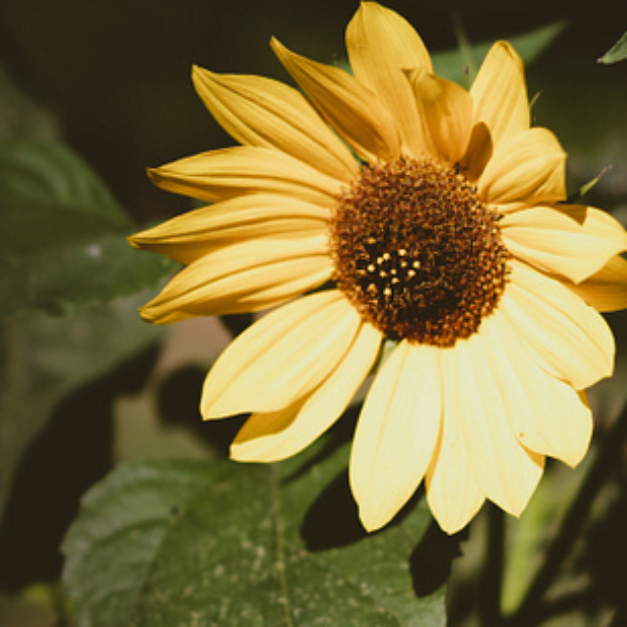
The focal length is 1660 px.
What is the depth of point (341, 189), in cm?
33.0
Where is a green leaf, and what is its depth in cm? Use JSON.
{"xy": [256, 617], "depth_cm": 29.9}
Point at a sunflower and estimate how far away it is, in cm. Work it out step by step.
Location: (396, 270)
Endpoints: (246, 76), (542, 469)
Size in the image = √((542 - 246)² + (469 - 76)²) = 492 px
Real size ≈ 9.3 cm
Distance from the camera = focal length · real size / size in the image = 1660 · 9.3 / 492 = 31.4 cm
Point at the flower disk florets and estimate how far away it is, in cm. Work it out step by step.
Location: (419, 252)
Endpoints: (368, 167), (467, 335)
Size in the image = √((467 - 368)² + (335 - 167)²) = 195 px
Real size ≈ 3.9 cm
Distance from the camera = focal length · real size / size in the image = 1660 · 3.9 / 195 = 33.2 cm
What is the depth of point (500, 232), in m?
0.319
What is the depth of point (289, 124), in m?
0.313
